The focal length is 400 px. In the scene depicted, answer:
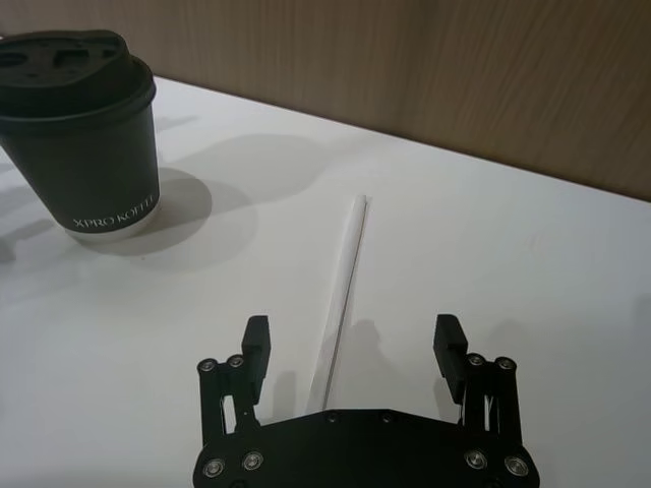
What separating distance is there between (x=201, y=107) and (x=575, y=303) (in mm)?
370

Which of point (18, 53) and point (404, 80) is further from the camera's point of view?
point (404, 80)

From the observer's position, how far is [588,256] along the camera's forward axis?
318 millimetres

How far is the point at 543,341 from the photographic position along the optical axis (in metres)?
0.25

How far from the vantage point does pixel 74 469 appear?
0.562 ft

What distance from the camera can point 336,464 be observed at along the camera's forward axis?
10.0 centimetres

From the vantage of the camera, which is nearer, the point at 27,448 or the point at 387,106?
the point at 27,448

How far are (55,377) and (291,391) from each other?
0.387ft

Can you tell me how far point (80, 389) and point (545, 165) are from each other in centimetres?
39.2

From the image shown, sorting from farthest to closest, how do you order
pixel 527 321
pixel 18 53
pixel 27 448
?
1. pixel 527 321
2. pixel 18 53
3. pixel 27 448

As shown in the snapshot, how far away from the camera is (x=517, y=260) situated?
0.30 meters

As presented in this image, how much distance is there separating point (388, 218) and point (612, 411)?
0.605 ft

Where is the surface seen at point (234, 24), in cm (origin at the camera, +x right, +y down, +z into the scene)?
(-8.6, -20.3, 36.8)

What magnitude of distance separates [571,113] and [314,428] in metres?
0.34

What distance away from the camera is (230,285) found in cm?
25.1

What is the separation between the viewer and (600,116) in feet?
1.06

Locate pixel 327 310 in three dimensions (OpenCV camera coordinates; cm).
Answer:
(0.0, 4.1, 24.8)

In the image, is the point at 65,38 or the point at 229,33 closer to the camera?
the point at 65,38

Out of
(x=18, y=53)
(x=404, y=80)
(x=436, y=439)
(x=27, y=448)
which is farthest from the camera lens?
(x=404, y=80)

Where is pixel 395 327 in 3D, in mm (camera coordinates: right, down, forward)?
(41, 51, 244)

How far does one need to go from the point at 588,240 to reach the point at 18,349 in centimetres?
40.3

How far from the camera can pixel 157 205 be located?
283 millimetres

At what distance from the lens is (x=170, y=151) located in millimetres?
343
